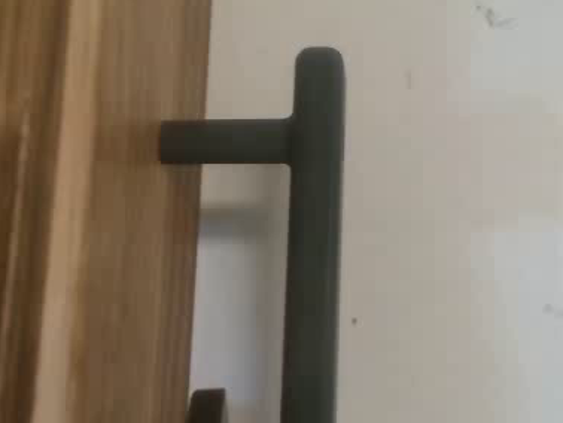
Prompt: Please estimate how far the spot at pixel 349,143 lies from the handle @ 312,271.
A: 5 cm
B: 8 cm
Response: B

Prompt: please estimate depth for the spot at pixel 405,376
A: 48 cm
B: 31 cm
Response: B

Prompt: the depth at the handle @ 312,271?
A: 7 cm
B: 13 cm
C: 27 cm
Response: C

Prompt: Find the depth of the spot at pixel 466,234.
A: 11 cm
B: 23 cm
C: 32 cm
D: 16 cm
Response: C

